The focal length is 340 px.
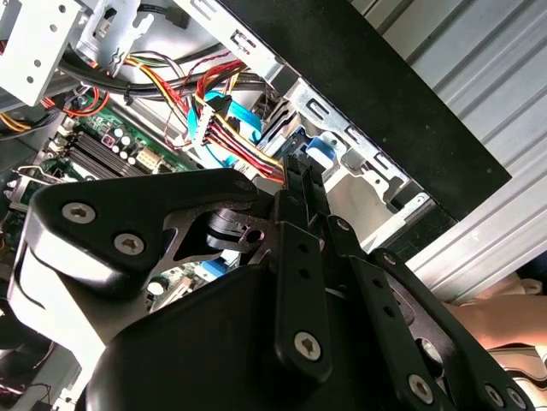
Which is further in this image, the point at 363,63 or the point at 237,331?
the point at 363,63

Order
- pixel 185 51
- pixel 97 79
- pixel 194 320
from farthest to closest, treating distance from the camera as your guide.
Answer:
pixel 185 51, pixel 97 79, pixel 194 320

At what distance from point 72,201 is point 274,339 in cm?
5.3

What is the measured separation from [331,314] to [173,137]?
0.299m

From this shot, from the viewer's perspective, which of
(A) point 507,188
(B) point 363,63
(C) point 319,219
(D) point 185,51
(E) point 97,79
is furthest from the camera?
(A) point 507,188

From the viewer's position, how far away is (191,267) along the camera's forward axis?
41.4 cm

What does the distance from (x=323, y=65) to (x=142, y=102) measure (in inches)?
9.31

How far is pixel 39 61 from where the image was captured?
6.50 inches

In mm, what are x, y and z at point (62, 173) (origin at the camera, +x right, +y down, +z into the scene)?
(-221, -32, 353)

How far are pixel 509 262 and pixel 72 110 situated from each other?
515 mm

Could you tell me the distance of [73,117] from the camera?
0.319 m

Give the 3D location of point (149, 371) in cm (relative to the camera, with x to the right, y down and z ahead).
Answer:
(-2.0, 2.7, 5.5)

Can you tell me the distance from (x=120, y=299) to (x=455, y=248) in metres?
0.431

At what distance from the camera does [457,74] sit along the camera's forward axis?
1.048ft

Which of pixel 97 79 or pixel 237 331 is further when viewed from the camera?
pixel 97 79

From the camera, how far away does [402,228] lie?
0.198 metres

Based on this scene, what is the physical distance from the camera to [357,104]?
0.161m

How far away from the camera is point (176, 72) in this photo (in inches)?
11.40

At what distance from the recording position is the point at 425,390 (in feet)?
0.219

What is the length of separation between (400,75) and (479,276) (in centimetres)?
37.9

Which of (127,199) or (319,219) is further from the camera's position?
(319,219)

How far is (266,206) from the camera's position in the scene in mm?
123

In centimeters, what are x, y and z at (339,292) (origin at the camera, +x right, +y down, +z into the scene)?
(1.9, 2.5, 9.7)
